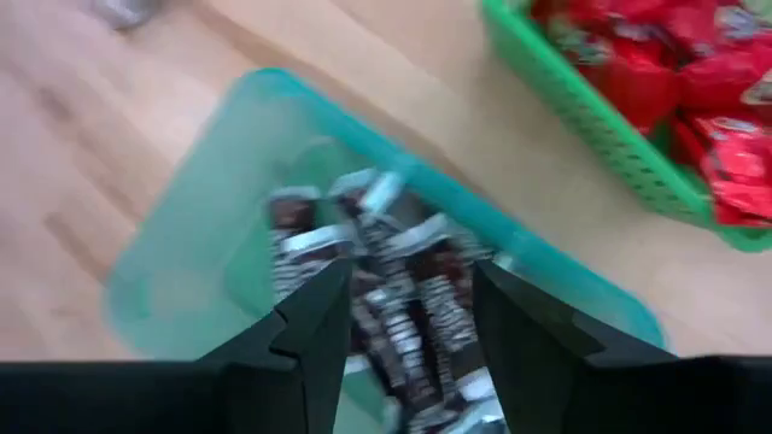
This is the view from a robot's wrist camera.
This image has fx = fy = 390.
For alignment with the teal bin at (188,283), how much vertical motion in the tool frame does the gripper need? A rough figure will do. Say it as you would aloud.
Down: six centimetres
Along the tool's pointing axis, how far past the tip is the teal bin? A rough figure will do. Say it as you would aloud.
Ten centimetres
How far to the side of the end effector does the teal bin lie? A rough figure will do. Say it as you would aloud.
Left: twelve centimetres
